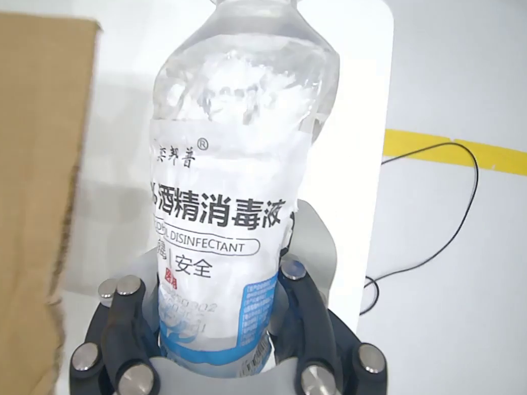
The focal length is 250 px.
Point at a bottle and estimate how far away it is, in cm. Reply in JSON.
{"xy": [244, 96], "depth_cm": 5.9}
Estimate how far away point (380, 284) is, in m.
0.90
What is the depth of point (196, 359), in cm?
8.0
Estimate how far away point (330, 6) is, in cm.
26.5
